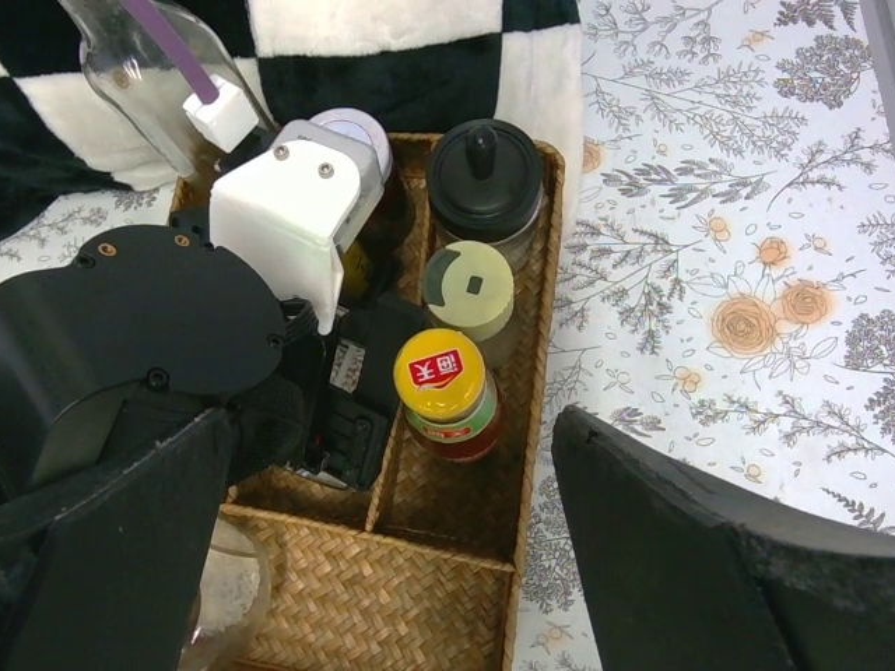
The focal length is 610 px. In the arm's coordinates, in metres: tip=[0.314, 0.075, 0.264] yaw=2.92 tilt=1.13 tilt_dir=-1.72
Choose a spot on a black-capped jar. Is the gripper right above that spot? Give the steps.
Black-capped jar: at (487, 161)
Going straight down, the gripper lands at: (453, 466)
Offset right in the picture: about 0.030 m
Offset up in the picture: about 0.144 m
Picture right, in the arm's axes = (cos(yaw), sin(yaw)) = (cos(2.92), sin(2.92)) = (-0.976, 0.220)
Picture up, in the arm's axes = (-sin(yaw), cos(yaw)) = (-0.220, -0.976)
Move = offset right * picture right + offset up * picture up = 0.030 * (-0.976, 0.220) + 0.144 * (-0.220, -0.976) = (-0.061, -0.134) m
Goal = tip + move = (0.314, 0.075) + (-0.061, -0.134) = (0.253, -0.059) m
Length of the move = sqrt((-0.061)^2 + (-0.134)^2) = 0.147 m
Lined up (within 0.02 m)? 0.147 >= 0.02, so no
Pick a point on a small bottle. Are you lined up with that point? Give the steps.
Small bottle: at (449, 394)
Going straight down, the gripper lands at: (453, 466)
Offset right in the picture: about 0.010 m
Offset up in the picture: about 0.021 m
Picture right, in the arm's axes = (cos(yaw), sin(yaw)) = (cos(2.92), sin(2.92)) = (-0.976, 0.220)
Picture up, in the arm's axes = (-sin(yaw), cos(yaw)) = (-0.220, -0.976)
Move = offset right * picture right + offset up * picture up = 0.010 * (-0.976, 0.220) + 0.021 * (-0.220, -0.976) = (-0.014, -0.018) m
Goal = tip + move = (0.314, 0.075) + (-0.014, -0.018) = (0.300, 0.057) m
Length of the move = sqrt((-0.014)^2 + (-0.018)^2) = 0.023 m
Lined up (within 0.02 m)? 0.023 >= 0.02, so no
